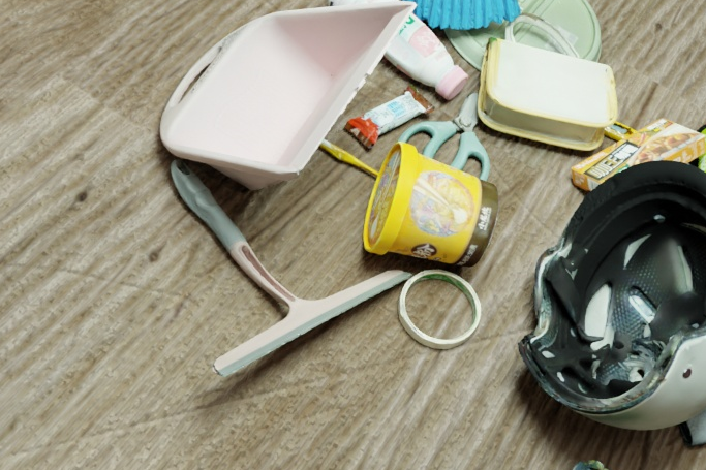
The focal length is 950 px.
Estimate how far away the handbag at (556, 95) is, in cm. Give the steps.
Edges: (482, 60), (616, 119)
Physical size across the line of sight ~ 18.2 cm
Apparent size = sqrt((616 - 482)**2 + (119 - 60)**2) = 146 px
Distance from the camera = focal length * physical size / apparent size = 950 * 18.2 / 146 = 118.4 cm
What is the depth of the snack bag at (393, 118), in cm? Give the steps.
Edges: (354, 137), (421, 94)
Physical size across the line of sight ~ 9.3 cm
Apparent size = sqrt((421 - 354)**2 + (137 - 94)**2) = 80 px
Distance from the camera = focal length * physical size / apparent size = 950 * 9.3 / 80 = 110.4 cm
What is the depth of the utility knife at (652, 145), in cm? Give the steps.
Edges: (611, 147), (704, 142)
Physical size across the line of sight ~ 11.7 cm
Apparent size = sqrt((704 - 611)**2 + (147 - 142)**2) = 93 px
Distance from the camera = focal length * physical size / apparent size = 950 * 11.7 / 93 = 119.5 cm
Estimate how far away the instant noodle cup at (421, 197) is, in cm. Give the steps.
Edges: (371, 193), (493, 228)
Physical size across the line of sight ~ 13.4 cm
Apparent size = sqrt((493 - 371)**2 + (228 - 193)**2) = 127 px
Distance from the camera = focal length * physical size / apparent size = 950 * 13.4 / 127 = 100.2 cm
